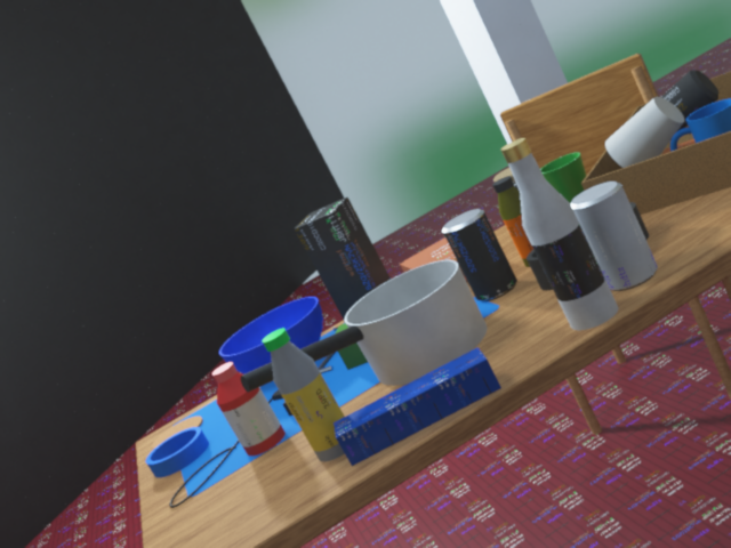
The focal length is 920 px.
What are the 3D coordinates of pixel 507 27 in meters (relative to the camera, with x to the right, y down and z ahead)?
(0.442, -0.765, 2.867)

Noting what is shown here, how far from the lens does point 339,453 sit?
108.5 cm

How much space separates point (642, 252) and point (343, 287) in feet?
1.668

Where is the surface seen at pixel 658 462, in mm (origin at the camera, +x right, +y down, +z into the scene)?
(711, 459, 2238)

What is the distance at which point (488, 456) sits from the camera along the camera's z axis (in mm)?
2682

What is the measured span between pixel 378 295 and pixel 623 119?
1.441 meters

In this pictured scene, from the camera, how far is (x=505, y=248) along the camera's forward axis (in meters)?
1.537

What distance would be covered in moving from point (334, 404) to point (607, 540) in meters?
1.216

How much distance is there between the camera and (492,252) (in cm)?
130.8

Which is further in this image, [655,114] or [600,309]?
[655,114]

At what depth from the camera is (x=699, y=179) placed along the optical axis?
4.251ft

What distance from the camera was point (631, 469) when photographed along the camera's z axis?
2.268 m

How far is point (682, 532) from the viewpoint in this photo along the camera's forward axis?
1.963 meters

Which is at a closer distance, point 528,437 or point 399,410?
point 399,410

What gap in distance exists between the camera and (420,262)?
1.551 meters

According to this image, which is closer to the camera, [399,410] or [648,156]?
[399,410]

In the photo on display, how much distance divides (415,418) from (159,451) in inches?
19.82
